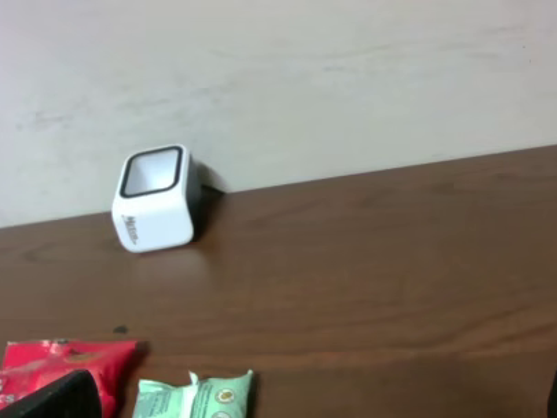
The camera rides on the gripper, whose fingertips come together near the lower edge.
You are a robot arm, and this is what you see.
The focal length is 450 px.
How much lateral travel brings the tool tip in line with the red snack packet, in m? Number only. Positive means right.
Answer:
-0.217
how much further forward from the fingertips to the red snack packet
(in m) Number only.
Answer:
0.205
